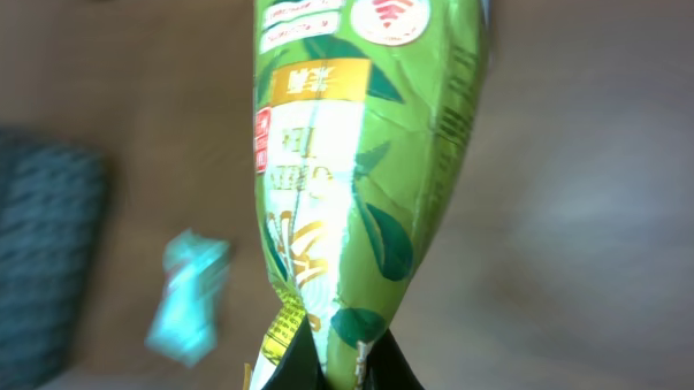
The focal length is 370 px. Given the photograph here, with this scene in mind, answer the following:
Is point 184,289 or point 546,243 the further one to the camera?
point 184,289

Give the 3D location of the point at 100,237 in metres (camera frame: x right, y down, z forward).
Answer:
(-0.371, 0.064, 0.553)

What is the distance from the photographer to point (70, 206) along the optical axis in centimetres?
49.9

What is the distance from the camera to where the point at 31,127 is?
2.366ft

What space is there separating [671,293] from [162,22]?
70.1 centimetres

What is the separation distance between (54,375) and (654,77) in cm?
78.2

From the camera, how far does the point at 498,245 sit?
1.014 ft

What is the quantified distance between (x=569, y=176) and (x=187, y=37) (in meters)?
0.535

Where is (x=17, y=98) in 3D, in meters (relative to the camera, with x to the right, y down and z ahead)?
(-0.697, -0.204, 0.773)

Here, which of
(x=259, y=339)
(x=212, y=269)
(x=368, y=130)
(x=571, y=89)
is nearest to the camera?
(x=368, y=130)

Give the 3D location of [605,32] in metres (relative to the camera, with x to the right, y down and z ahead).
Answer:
(0.211, -0.132, 0.302)

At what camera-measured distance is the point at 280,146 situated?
0.072 metres

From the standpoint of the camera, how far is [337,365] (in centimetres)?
6.1

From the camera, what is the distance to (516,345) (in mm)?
291

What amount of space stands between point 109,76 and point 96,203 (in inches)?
9.38

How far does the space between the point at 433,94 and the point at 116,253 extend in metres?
0.587

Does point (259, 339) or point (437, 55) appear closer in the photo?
point (437, 55)

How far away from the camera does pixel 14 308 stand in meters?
0.459

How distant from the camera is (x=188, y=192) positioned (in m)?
0.487

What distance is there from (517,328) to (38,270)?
56.4cm

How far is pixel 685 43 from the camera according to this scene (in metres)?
0.277

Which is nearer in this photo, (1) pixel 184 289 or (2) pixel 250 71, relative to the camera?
(1) pixel 184 289

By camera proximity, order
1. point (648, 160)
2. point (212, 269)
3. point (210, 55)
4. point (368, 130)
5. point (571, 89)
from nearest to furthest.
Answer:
point (368, 130) → point (648, 160) → point (571, 89) → point (212, 269) → point (210, 55)
